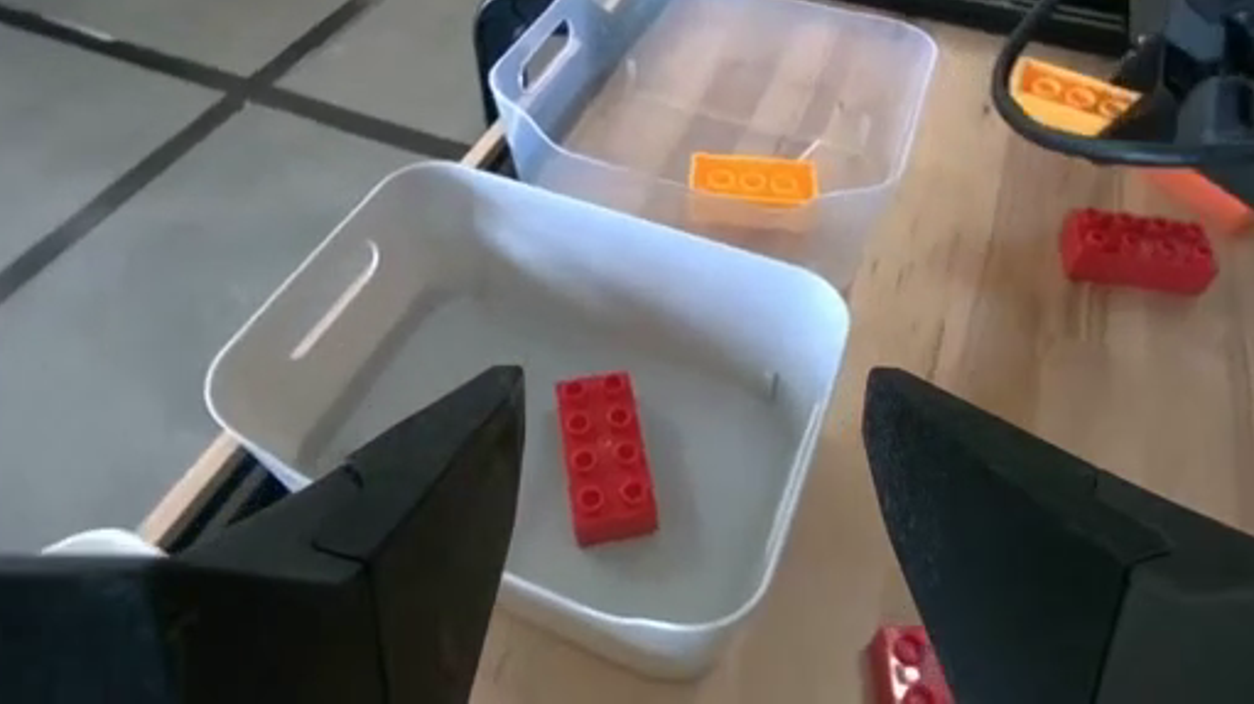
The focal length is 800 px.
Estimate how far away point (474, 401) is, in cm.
9.2
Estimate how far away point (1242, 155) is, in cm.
27.1
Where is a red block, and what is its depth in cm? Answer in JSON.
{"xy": [600, 425], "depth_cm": 31.1}
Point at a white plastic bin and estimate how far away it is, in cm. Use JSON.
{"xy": [474, 273], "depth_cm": 36.6}
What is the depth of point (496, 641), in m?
0.279
